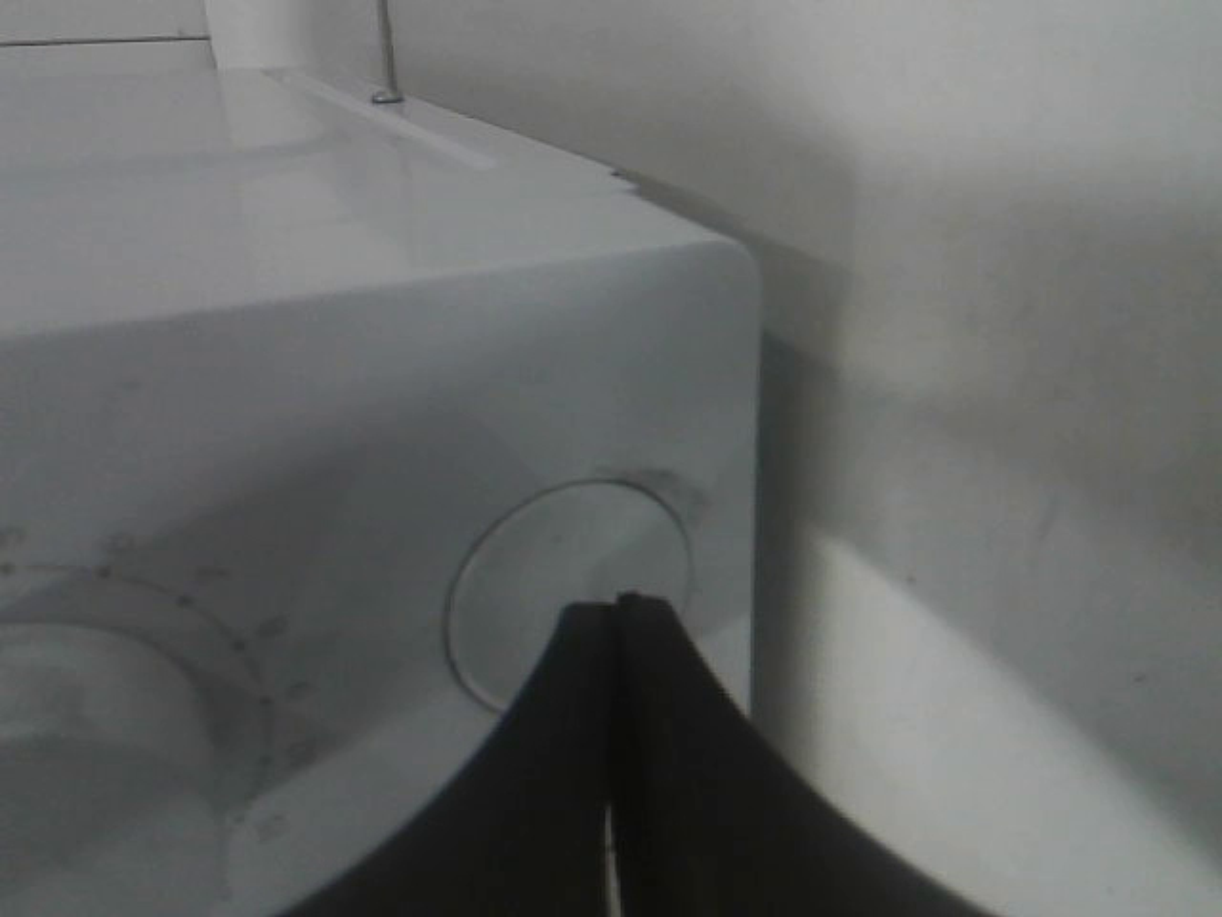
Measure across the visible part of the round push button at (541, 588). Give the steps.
Actual size ≈ 3.4 cm
Endpoints: (444, 647), (673, 510)
Size in the image = √((673 - 444)² + (647 - 510)²) = 267 px
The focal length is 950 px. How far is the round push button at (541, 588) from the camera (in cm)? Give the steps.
Depth = focal length · actual size / size in the image = 950 · 3.4 / 267 = 12.1 cm
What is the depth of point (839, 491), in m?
0.144
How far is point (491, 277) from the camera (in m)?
0.108
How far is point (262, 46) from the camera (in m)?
0.588
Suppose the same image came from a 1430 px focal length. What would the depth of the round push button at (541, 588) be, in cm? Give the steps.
Depth = focal length · actual size / size in the image = 1430 · 3.4 / 267 = 18.2 cm
